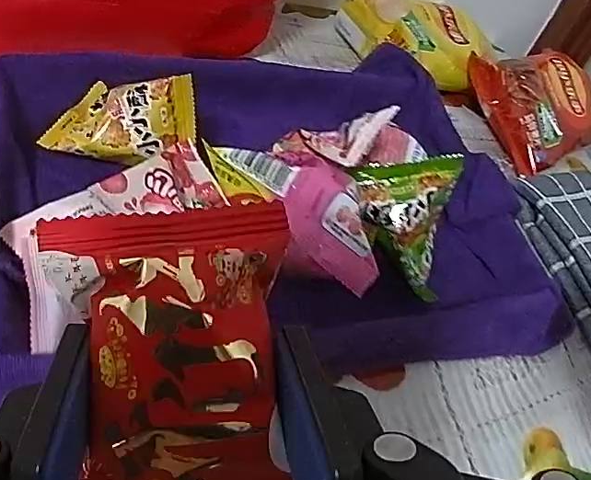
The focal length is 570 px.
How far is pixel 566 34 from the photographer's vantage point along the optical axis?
2.194ft

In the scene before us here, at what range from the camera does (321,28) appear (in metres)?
0.518

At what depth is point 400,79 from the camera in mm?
435

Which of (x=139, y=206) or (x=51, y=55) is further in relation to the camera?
(x=51, y=55)

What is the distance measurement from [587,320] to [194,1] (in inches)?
14.56

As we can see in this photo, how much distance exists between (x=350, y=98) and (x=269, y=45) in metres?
0.103

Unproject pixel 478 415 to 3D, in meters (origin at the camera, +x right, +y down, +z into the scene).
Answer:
(0.111, 0.104, 0.315)

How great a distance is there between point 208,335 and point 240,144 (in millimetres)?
276

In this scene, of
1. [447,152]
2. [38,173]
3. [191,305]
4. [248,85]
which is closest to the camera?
[191,305]

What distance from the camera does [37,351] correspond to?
21.1 centimetres

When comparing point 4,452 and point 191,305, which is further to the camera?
point 191,305

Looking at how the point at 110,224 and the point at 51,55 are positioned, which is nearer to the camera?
the point at 110,224

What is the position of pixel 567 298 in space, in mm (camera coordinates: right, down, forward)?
(210, 47, 398)

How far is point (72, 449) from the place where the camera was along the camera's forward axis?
8.3 cm

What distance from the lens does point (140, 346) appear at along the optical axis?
4.02 inches

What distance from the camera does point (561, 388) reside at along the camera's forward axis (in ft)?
1.145

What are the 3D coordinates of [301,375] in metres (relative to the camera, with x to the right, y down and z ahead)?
(0.002, 0.024, 0.099)

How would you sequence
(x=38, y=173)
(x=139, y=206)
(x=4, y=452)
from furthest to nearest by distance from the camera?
1. (x=38, y=173)
2. (x=139, y=206)
3. (x=4, y=452)

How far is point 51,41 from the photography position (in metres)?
0.356

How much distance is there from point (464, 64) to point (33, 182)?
0.401 m

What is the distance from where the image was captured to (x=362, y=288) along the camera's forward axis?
10.32 inches

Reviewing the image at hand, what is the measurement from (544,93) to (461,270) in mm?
231

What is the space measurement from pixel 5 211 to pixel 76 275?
180 millimetres
